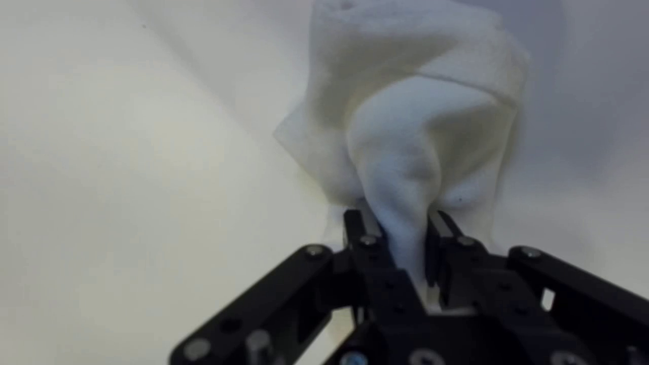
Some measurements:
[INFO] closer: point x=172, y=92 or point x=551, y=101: point x=551, y=101
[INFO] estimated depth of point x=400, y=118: 0.139 m
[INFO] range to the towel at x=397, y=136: 0.138 m
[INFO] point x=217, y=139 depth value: 0.197 m
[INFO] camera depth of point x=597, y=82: 0.150 m
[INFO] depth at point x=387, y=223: 0.139 m
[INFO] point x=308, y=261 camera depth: 0.114 m
